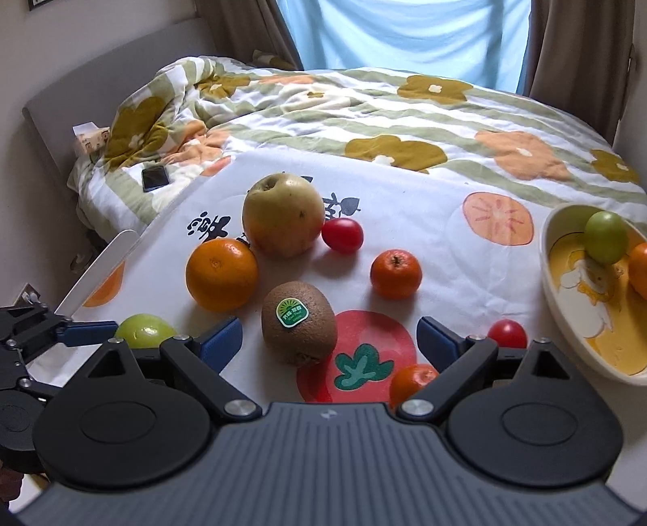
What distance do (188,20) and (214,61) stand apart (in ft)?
1.283

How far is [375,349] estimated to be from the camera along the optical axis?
0.661ft

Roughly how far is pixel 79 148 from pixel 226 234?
97.5 cm

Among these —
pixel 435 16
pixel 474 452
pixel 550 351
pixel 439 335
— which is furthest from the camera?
pixel 435 16

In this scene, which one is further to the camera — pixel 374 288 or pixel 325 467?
pixel 374 288

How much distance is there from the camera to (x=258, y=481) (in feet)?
0.121

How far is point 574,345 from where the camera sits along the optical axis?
15.4cm

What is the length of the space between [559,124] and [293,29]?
1400 mm

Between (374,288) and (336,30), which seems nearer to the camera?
(374,288)

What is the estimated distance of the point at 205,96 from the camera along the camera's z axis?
98.7cm

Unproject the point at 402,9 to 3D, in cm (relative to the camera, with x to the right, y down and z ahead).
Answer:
(37.0, -116.9, 109.5)

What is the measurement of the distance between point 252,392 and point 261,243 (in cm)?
11.8

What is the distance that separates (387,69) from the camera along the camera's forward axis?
112.2 centimetres

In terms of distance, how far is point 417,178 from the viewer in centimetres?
33.0

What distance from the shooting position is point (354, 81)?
1.063 m

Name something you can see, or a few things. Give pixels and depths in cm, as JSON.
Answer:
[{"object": "dark phone", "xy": [155, 177], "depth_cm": 76.7}, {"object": "bed", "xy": [404, 121], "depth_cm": 82.0}, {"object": "grey headboard", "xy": [101, 73], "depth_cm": 80.5}]

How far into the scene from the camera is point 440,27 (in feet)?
3.595

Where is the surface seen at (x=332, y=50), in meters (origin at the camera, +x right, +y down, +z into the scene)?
(0.028, -1.073, 1.388)
